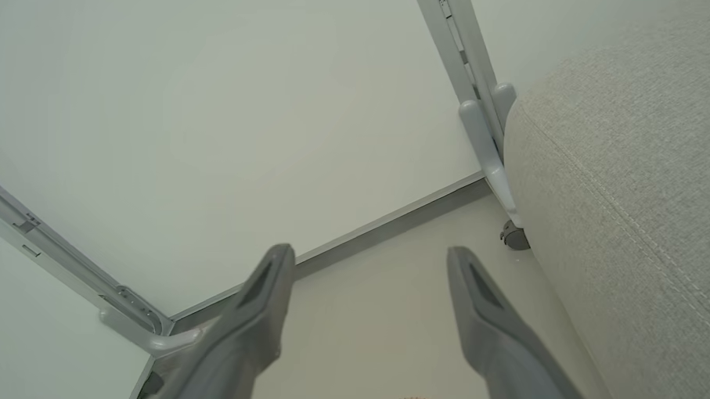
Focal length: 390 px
the spot at pixel column 90, row 344 observed depth:
819 mm
distance between the spot at pixel column 380, row 77 and the spot at pixel column 584, row 202:
498 mm
the spot at pixel column 659, row 108 distance to camera:
297 mm
